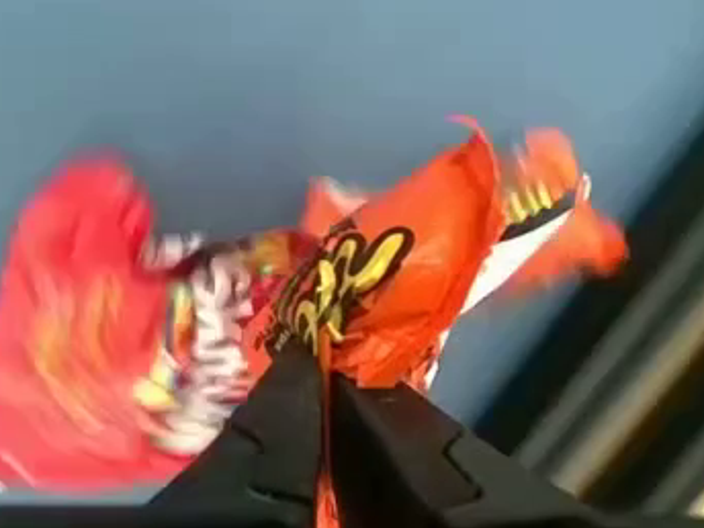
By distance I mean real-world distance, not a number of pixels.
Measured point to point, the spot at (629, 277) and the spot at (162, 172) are 12.0cm apart.
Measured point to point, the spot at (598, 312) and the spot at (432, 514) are 13.1cm apart.
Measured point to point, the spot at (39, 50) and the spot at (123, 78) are 1.6cm apart.
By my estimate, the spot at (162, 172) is 13.0cm from the camera.
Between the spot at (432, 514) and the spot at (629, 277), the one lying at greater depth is the spot at (629, 277).
